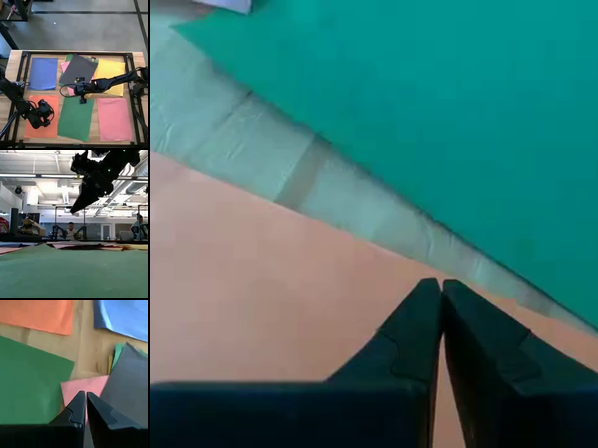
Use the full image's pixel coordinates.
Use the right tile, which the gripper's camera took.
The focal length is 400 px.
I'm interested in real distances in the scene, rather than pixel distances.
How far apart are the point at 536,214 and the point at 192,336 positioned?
15.2cm

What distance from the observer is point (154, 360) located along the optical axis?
0.484 ft

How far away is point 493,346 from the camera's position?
66 millimetres

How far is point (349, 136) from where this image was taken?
0.625 ft

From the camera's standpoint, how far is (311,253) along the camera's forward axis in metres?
0.17

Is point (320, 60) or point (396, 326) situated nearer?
point (396, 326)

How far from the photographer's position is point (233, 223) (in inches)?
6.68

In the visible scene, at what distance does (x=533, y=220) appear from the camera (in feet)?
0.59

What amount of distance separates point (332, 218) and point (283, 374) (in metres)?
0.07

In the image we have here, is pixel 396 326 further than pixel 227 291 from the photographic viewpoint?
No

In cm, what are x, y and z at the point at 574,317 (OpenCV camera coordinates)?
(8.6, 4.0, 16.6)

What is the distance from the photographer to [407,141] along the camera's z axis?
0.630 ft

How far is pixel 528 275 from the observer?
17.0 cm

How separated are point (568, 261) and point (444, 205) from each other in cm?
6.1

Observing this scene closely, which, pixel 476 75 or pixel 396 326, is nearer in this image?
pixel 396 326

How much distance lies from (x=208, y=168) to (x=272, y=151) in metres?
0.03

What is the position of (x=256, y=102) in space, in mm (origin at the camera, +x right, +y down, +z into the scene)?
(-55, -57, 193)
